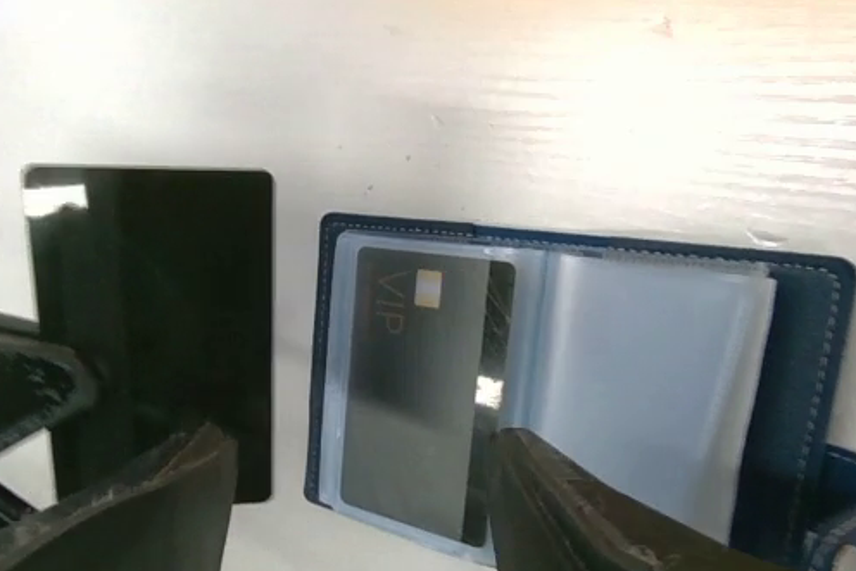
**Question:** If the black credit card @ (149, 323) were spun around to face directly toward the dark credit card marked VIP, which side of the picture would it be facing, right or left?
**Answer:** Right.

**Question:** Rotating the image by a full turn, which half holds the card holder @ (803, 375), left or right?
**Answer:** Right.

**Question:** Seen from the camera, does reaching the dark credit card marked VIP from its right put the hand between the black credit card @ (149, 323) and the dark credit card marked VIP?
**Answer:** No.

